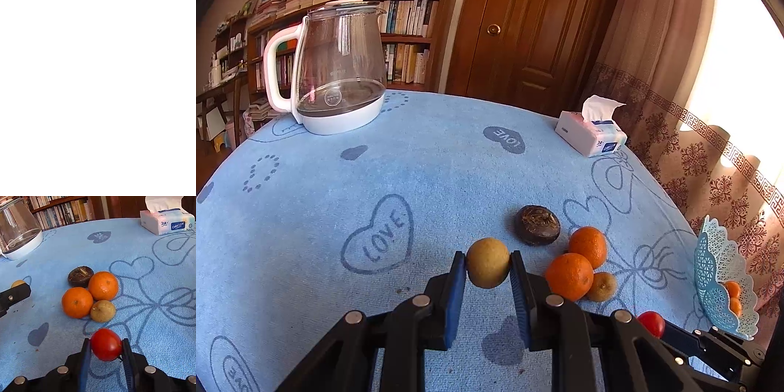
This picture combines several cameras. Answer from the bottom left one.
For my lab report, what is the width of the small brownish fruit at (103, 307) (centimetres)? 2.9 centimetres
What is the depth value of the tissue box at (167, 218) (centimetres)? 26.7 centimetres
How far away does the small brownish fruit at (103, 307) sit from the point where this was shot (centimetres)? 15.8 centimetres
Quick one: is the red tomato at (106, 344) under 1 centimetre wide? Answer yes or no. no
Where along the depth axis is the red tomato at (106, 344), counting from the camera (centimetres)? 10.8 centimetres
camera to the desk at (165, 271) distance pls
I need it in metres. 0.211 metres
